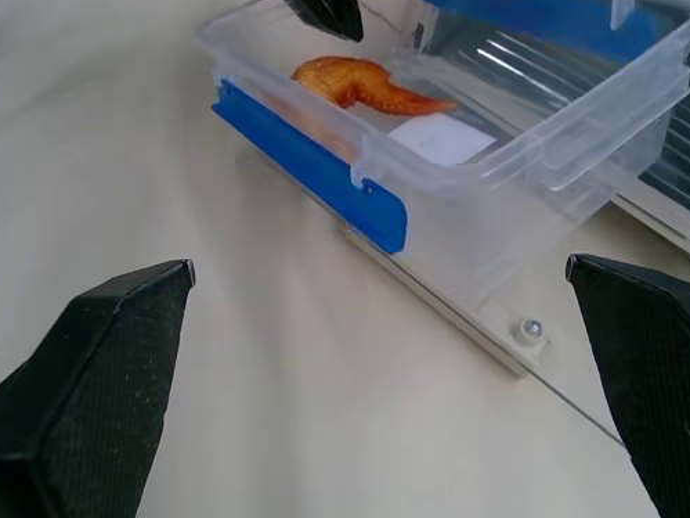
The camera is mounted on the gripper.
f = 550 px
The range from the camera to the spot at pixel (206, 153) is 34 centimetres.
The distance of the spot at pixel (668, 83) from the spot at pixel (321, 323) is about 19 centimetres.
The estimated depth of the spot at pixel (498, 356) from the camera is 28 centimetres.
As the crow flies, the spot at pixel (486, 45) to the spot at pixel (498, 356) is 22 centimetres.
